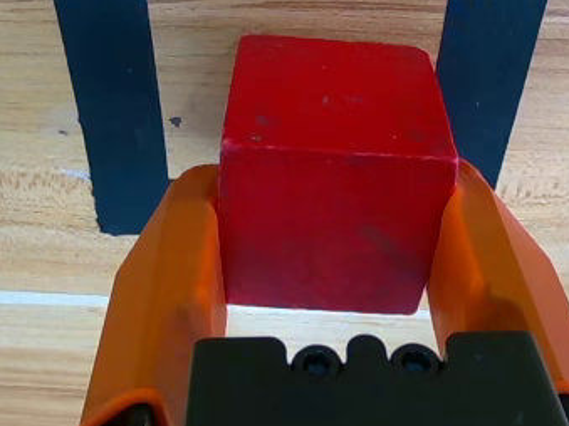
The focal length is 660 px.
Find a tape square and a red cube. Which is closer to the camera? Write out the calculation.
Tape square: pixel (96, 27), depth ≈ 14.3 cm
Red cube: pixel (334, 170), depth ≈ 11.5 cm
Compare the depths: 11.5 < 14.3
Closer to the camera: red cube
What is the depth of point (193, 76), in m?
0.149
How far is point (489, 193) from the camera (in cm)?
12.3
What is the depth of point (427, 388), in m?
0.076
